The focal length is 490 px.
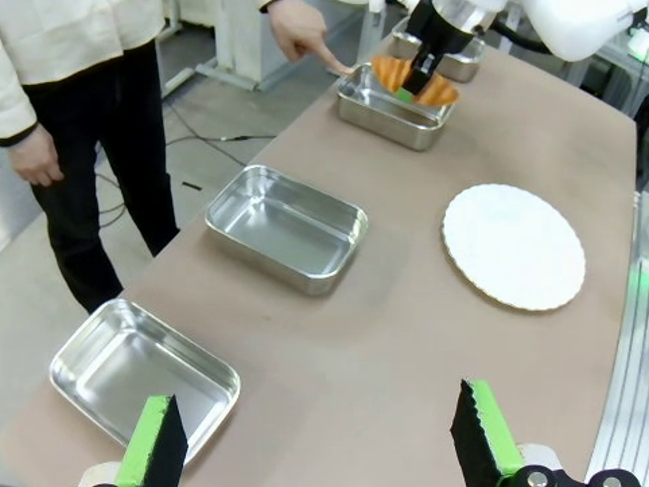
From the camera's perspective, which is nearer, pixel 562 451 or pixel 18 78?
pixel 562 451

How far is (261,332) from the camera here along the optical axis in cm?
55.5

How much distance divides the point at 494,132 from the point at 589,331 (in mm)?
406

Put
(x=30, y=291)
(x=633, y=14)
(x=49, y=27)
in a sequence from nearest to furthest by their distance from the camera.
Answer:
(x=633, y=14) < (x=49, y=27) < (x=30, y=291)

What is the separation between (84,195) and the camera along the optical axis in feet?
3.33

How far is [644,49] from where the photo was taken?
1443 millimetres

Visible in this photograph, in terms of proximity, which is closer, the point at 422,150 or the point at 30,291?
the point at 422,150

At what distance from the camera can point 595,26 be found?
49.4cm

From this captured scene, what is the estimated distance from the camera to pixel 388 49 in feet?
3.24

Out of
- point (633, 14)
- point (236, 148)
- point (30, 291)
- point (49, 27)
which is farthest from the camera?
point (236, 148)

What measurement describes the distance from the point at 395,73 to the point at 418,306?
34.9 cm

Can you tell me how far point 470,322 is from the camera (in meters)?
0.59

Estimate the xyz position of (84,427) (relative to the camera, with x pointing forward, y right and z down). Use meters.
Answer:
(0.457, -0.258, 0.198)

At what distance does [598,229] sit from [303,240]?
0.49m

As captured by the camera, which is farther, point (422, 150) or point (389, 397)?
point (422, 150)

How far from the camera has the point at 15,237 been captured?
166.8 cm

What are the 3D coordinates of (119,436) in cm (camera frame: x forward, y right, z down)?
(43.5, -20.5, 19.4)

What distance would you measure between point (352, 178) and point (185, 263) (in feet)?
0.93

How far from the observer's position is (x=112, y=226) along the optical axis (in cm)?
174.6

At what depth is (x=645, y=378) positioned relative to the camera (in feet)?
2.37

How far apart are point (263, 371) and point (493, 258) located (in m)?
0.35

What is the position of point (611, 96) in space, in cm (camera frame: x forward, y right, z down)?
(210.4, 146.0, -75.5)

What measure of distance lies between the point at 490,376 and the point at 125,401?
1.388ft
